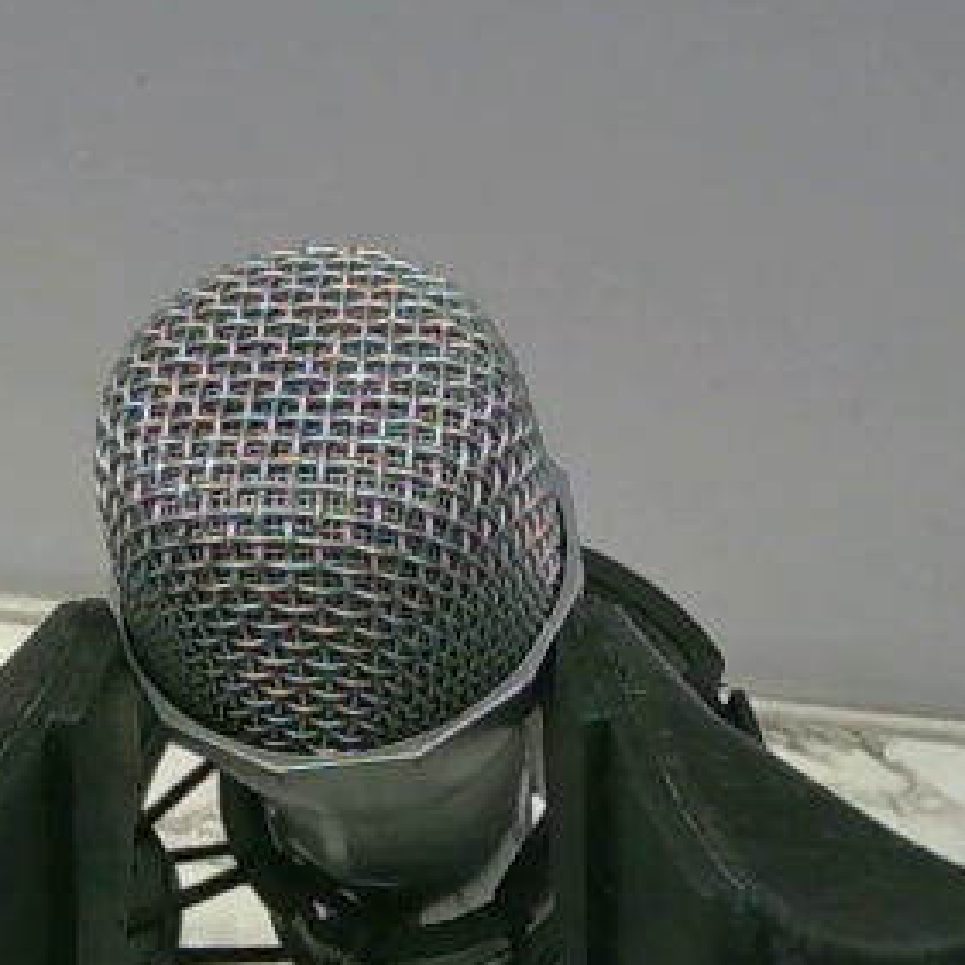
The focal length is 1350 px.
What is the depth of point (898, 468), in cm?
41.3
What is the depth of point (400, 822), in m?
0.148
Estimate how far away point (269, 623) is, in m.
0.121
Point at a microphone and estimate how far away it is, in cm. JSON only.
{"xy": [341, 537], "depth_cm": 11.8}
